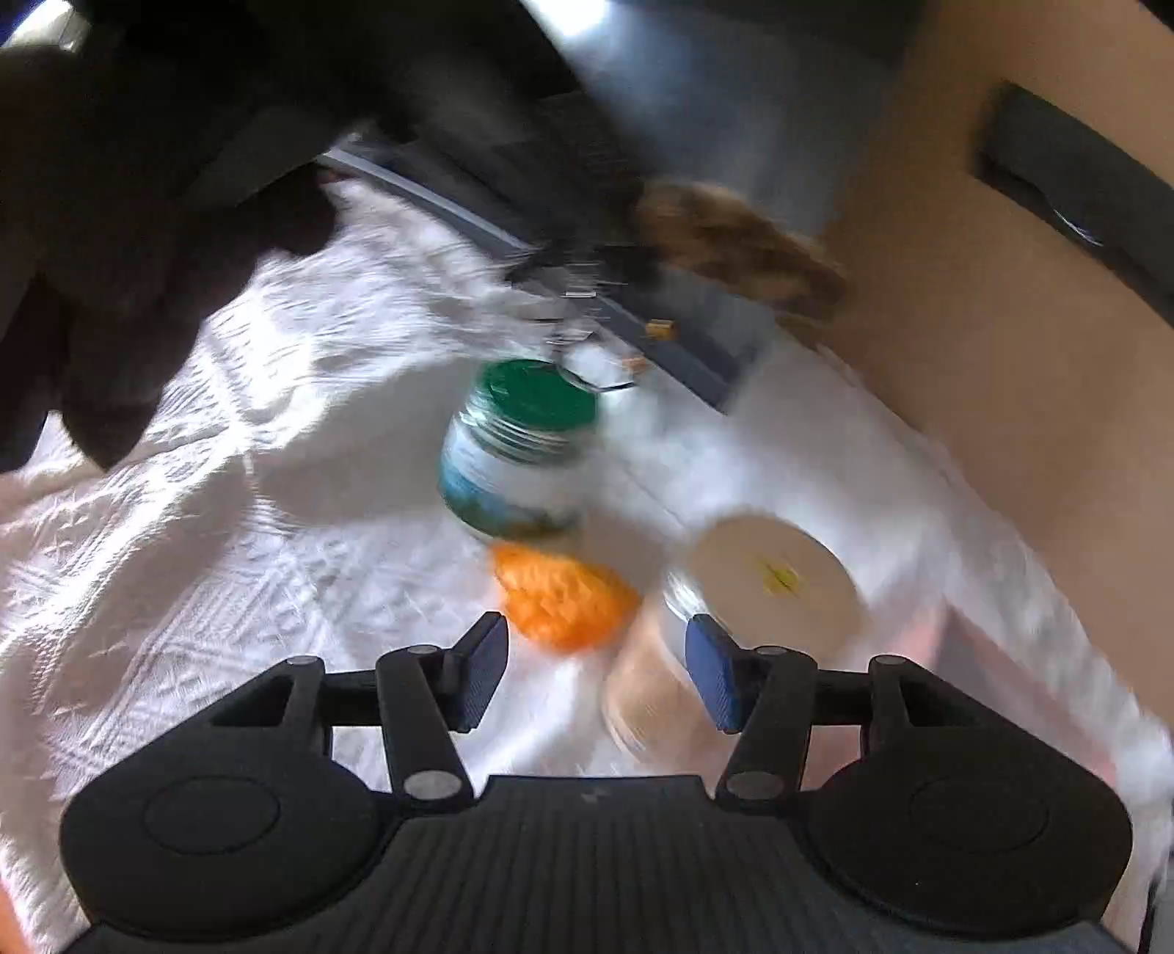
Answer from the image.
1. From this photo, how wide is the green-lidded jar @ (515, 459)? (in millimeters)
74 mm
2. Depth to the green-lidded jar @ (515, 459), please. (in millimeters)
252 mm
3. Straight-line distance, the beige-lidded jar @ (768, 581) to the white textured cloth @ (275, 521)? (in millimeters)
234 mm
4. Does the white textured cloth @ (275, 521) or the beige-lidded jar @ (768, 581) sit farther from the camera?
the white textured cloth
